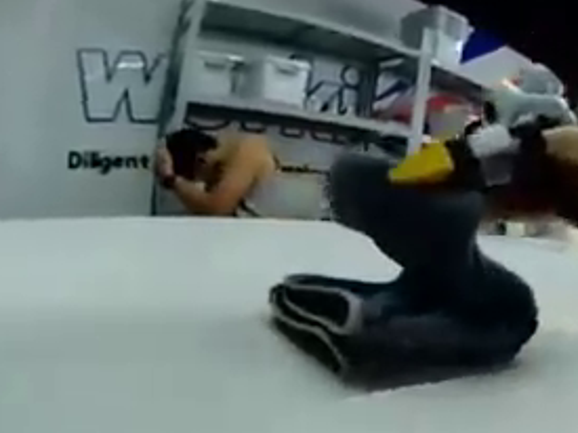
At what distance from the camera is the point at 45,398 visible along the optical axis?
21.8cm

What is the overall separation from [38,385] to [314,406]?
176 mm

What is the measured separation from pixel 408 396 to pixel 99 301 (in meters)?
0.31

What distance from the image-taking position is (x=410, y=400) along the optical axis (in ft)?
0.82

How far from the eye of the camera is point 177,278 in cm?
52.6

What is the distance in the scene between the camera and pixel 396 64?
314.4 cm

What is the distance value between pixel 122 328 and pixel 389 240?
0.770 feet

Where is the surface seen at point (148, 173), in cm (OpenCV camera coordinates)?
(-85.6, -28.2, 259.7)

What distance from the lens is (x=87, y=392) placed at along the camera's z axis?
233mm

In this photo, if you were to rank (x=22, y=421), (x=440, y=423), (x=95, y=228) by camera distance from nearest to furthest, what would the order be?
(x=22, y=421), (x=440, y=423), (x=95, y=228)

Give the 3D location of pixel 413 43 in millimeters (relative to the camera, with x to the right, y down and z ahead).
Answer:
(886, -1391, 3210)

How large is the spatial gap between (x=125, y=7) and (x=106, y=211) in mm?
1232

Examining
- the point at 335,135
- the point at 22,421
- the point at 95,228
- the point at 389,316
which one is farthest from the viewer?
the point at 335,135

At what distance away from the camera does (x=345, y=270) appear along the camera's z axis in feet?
2.17

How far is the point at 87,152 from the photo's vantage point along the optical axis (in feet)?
7.88

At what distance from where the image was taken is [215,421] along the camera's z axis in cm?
21.5

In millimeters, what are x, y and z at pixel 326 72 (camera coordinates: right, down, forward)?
(230, -1044, 3095)

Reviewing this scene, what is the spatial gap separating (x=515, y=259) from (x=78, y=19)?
259.0 centimetres

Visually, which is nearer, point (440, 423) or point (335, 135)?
point (440, 423)

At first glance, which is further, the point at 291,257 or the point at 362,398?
the point at 291,257

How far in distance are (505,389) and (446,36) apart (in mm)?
3416

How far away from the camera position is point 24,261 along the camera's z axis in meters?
0.57

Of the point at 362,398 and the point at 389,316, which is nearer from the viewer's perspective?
the point at 362,398
